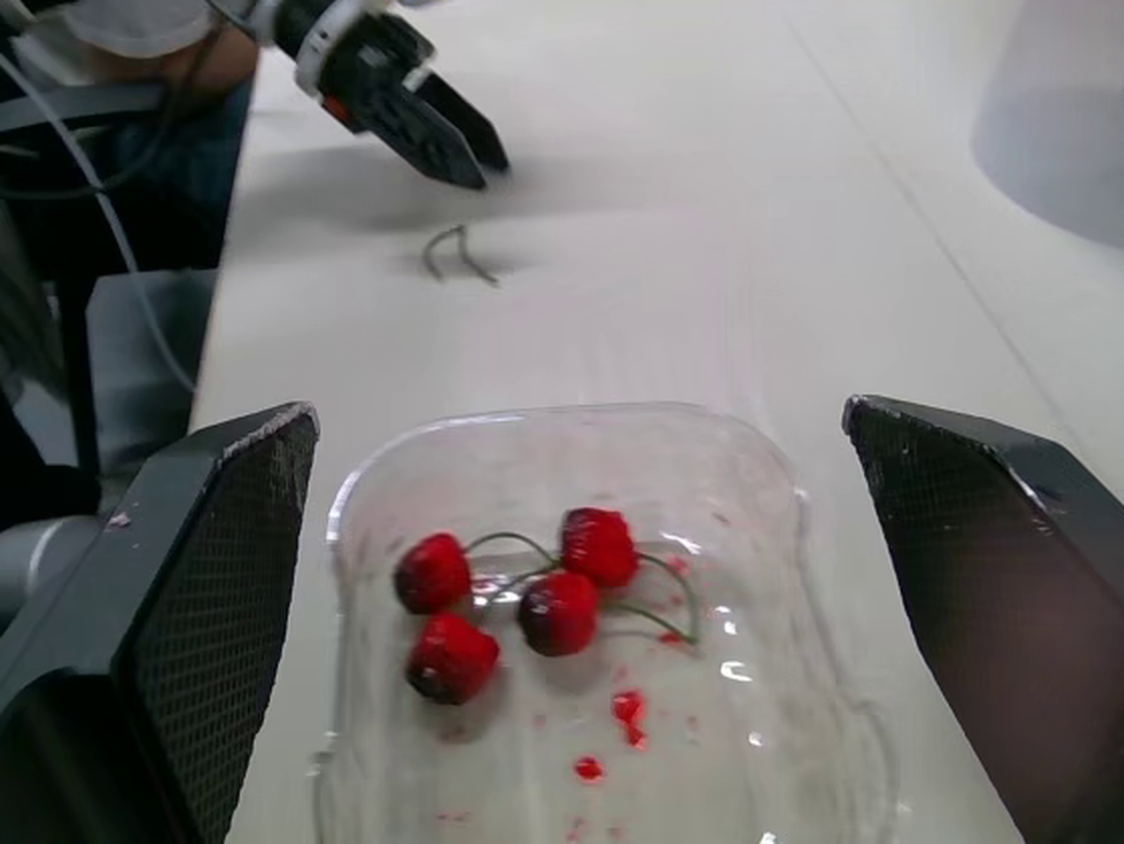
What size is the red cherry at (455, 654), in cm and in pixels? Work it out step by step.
True span ≈ 2.7 cm
Opposite edges: (433, 699), (470, 625)
Span in the image = √((470 - 433)² + (699 - 625)²) = 83 px
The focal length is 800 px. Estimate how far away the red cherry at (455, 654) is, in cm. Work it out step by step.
Depth = focal length × true span / span in the image = 800 × 2.7 / 83 = 26.0 cm
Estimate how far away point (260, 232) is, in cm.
45.6
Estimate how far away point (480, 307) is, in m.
0.409
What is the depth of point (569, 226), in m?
0.444
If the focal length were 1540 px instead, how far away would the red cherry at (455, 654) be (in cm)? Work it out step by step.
Depth = focal length × true span / span in the image = 1540 × 2.7 / 83 = 50.1 cm
